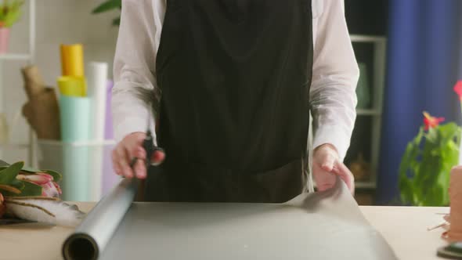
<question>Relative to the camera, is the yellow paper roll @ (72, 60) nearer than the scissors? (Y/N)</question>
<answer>N</answer>
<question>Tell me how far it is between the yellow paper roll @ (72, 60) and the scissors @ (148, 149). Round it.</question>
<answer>1.9m</answer>
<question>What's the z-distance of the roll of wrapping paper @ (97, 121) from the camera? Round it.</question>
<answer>4.4m</answer>
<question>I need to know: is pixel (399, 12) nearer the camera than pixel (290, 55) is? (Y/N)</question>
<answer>N</answer>
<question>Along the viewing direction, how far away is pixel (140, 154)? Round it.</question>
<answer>2.4m</answer>
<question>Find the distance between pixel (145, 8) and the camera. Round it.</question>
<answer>2.7m</answer>
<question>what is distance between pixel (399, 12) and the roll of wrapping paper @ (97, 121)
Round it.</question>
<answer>1.5m</answer>
